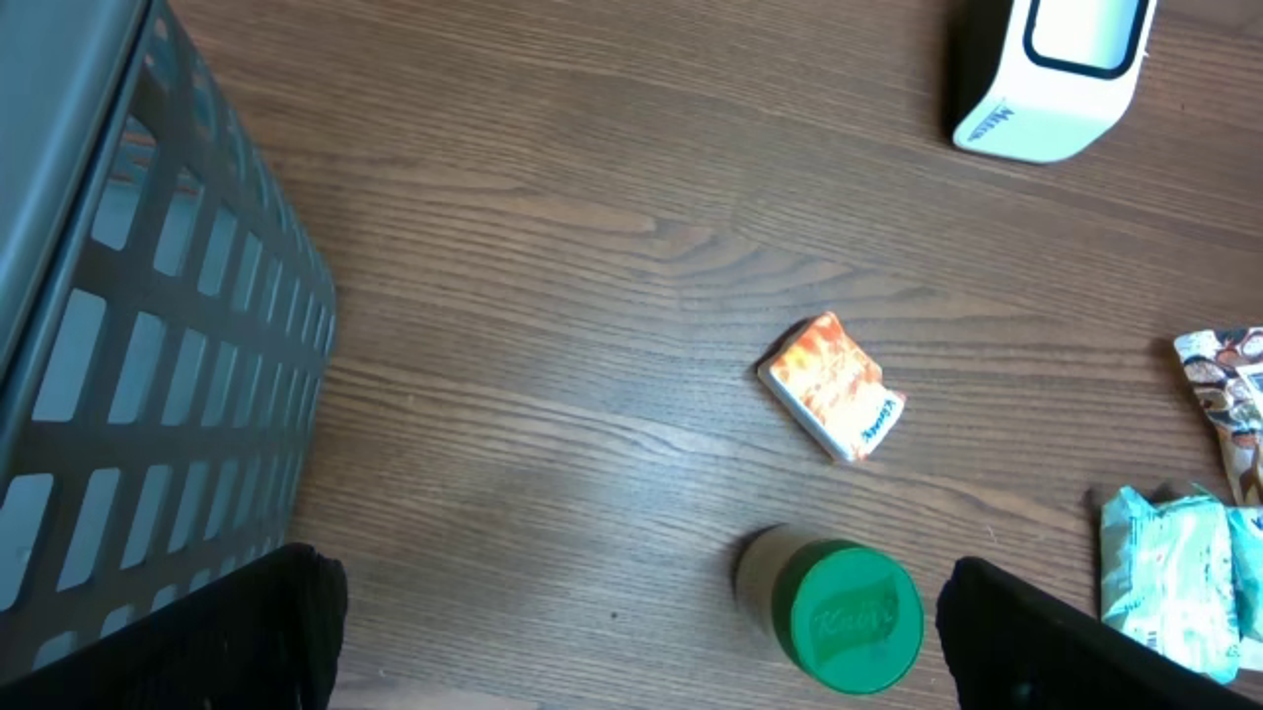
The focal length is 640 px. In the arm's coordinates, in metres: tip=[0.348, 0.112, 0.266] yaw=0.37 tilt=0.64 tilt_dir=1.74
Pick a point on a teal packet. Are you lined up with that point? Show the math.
Teal packet: at (1169, 602)
Where the gripper would land if lowered straight down: (559, 494)
Gap right in the image ≈ 0.365 m
Gap up in the image ≈ -0.061 m
Image right, in the arm's axes = (cos(yaw), sin(yaw)) = (cos(0.37), sin(0.37)) = (0.932, 0.362)
Image up, in the arm's axes = (-sin(yaw), cos(yaw)) = (-0.362, 0.932)
Move = gap right × image right + gap up × image up = 0.365 × (0.932, 0.362) + (-0.061) × (-0.362, 0.932) = (0.362, 0.075) m
New position = tip + move = (0.348, 0.112) + (0.362, 0.075) = (0.710, 0.187) m
Distance to move = √(0.362² + 0.075²) = 0.370 m
Lined up (within 0.02 m)? 0.370 ≥ 0.02, so no
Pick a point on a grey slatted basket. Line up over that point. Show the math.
Grey slatted basket: at (168, 318)
Where the gripper would land if lowered straight down: (559, 494)
Gap right in the image ≈ -0.107 m
Gap up in the image ≈ 0.051 m
Image right, in the arm's axes = (cos(yaw), sin(yaw)) = (cos(0.37), sin(0.37)) = (0.932, 0.362)
Image up, in the arm's axes = (-sin(yaw), cos(yaw)) = (-0.362, 0.932)
Move = gap right × image right + gap up × image up = -0.107 × (0.932, 0.362) + 0.051 × (-0.362, 0.932) = (-0.118, 0.009) m
New position = tip + move = (0.348, 0.112) + (-0.118, 0.009) = (0.230, 0.121) m
Distance to move = √((-0.118)² + 0.009²) = 0.118 m
Lined up before moving (within 0.02 m)? 0.118 ≥ 0.02, so no
